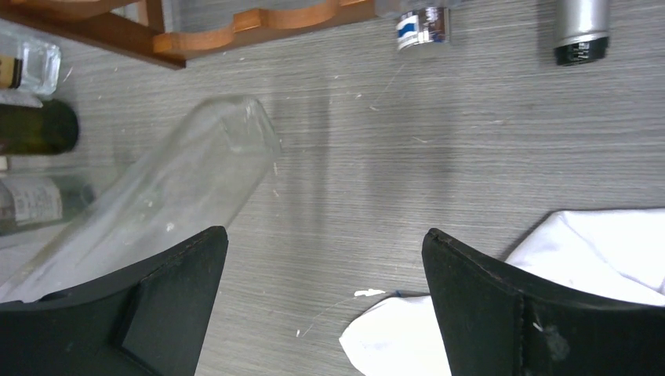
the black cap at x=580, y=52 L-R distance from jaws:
16.2 cm to the right
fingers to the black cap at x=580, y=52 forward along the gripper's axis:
12.1 cm
